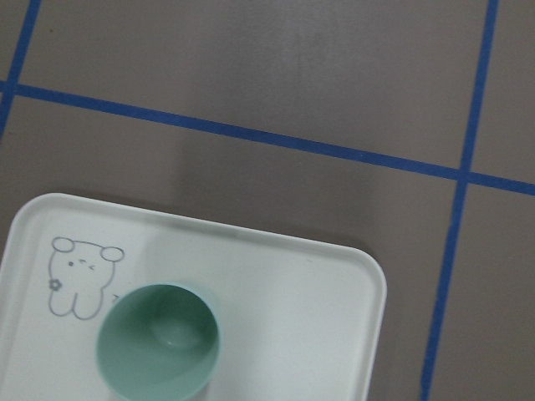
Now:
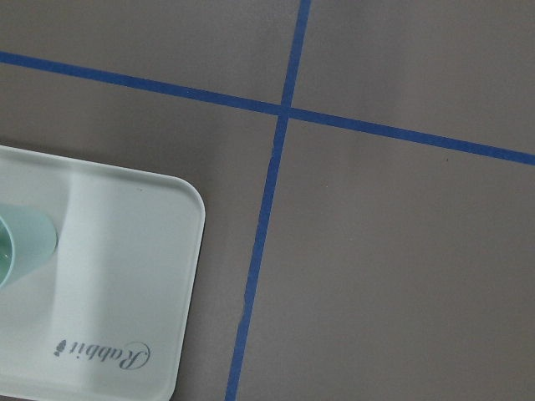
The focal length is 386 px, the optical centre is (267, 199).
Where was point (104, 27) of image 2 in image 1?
[272, 86]
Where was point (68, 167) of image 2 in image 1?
[233, 236]
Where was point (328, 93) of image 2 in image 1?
[509, 157]
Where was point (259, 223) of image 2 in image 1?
[437, 298]
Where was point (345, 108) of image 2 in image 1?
[527, 173]
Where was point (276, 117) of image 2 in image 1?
[454, 182]
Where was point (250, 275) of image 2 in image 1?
[428, 356]
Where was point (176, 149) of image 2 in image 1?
[348, 216]
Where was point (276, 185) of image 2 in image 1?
[455, 256]
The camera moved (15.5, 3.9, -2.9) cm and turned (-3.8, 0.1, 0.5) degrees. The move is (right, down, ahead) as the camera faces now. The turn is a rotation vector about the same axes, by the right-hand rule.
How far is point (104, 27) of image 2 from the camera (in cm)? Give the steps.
In image 1: (272, 86)
Lens distortion: small
With the camera's turn undone = (272, 86) rotated by (3.8, -0.1, -0.5) degrees = (270, 58)
Shift in x = 270 - 104 = 166 px
Pixels from centre = 270 - 267 = 3 px
Depth = (focal length * move right - pixels from centre * move ahead) / shift = (386 * 15.5 - 3 * (-2.9)) / 166 = (5983 - (-8.7)) / 166 = 5991.7 / 166 = 36.1 cm
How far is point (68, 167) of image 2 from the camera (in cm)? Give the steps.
In image 1: (233, 236)
Lens distortion: small
With the camera's turn undone = (233, 236) rotated by (3.8, -0.1, -0.5) degrees = (233, 211)
Shift in x = 233 - 68 = 165 px
Pixels from centre = 233 - 267 = -34 px
Depth = (focal length * move right - pixels from centre * move ahead) / shift = (386 * 15.5 - (-34) * (-2.9)) / 165 = (5983 - 98.6) / 165 = 5884.4 / 165 = 35.7 cm
